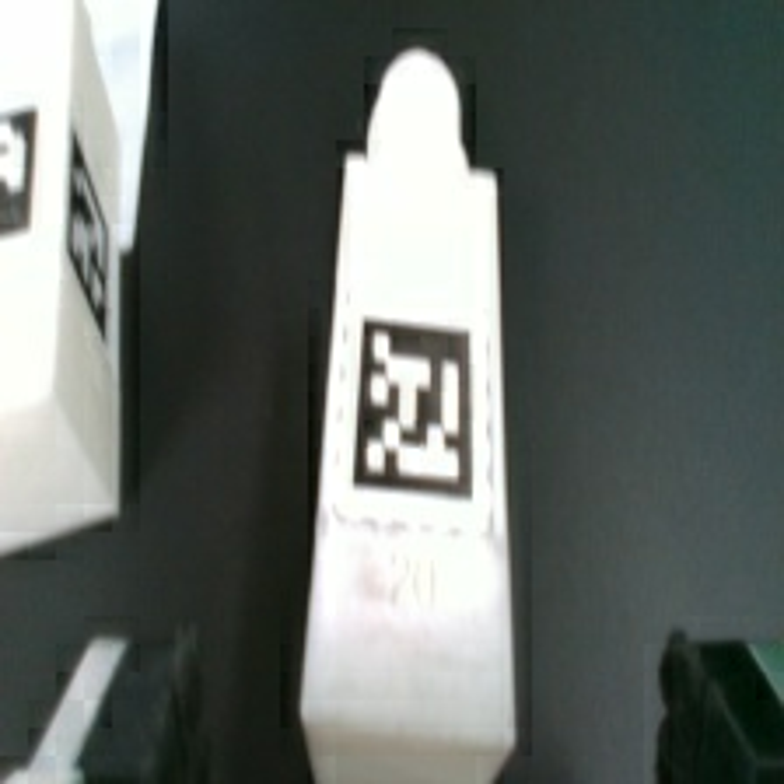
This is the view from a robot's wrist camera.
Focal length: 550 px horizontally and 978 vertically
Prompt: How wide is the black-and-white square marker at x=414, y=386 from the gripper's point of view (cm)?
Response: I'd say 1.8 cm.

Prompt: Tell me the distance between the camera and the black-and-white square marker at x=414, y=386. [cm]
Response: Maybe 9.4 cm.

